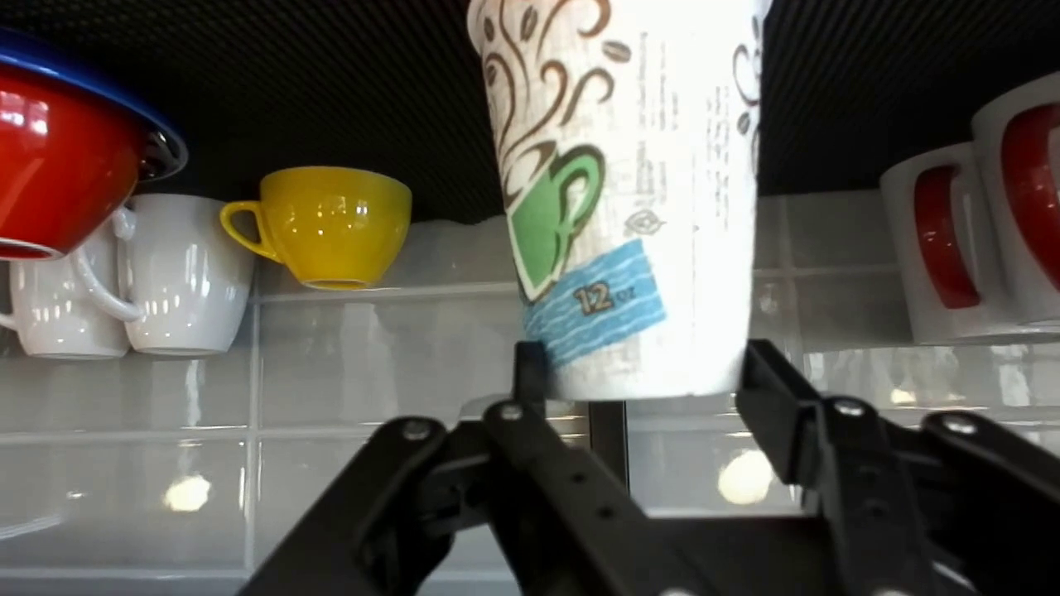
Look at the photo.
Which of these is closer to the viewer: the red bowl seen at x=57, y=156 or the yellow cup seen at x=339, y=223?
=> the red bowl
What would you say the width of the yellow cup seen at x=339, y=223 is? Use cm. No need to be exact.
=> 7 centimeters
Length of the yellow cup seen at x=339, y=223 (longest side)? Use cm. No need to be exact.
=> 11 centimeters
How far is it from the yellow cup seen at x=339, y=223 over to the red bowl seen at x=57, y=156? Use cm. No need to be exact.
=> 15 centimeters
